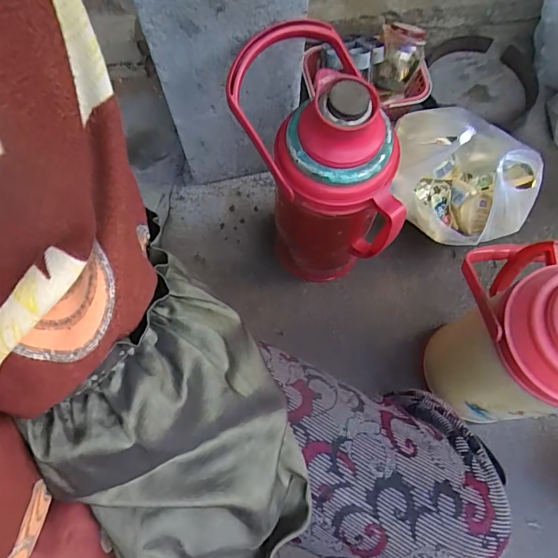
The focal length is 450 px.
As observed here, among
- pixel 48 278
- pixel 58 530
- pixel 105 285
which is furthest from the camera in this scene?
pixel 58 530

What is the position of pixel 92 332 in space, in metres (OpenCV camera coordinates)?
(-0.062, 0.018, 0.149)

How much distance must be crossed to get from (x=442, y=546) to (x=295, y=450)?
0.10 meters

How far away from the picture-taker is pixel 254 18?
1.734 feet

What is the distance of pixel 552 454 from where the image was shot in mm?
684

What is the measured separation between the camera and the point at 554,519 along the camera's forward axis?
26.33 inches

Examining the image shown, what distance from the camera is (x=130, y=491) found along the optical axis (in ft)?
0.74

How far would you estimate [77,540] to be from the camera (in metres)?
0.24

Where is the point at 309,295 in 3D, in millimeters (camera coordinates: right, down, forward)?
(54, 29, 775)

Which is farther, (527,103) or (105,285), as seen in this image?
(527,103)

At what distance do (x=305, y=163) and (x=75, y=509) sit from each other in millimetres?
398

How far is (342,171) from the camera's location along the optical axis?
50.0 centimetres

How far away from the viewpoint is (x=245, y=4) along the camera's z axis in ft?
1.66

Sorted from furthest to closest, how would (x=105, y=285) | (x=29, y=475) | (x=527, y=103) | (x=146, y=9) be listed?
(x=527, y=103), (x=146, y=9), (x=29, y=475), (x=105, y=285)

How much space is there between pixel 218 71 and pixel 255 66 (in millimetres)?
50

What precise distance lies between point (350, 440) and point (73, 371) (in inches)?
7.45

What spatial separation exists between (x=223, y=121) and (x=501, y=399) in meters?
0.54

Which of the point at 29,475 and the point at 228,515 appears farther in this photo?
the point at 228,515

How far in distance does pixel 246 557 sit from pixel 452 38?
1004 millimetres

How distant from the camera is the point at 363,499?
0.893 ft

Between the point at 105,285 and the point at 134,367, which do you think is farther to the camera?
the point at 134,367

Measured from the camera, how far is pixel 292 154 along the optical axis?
20.39 inches

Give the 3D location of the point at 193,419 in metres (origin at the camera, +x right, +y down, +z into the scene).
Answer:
(-0.039, 0.064, 0.204)
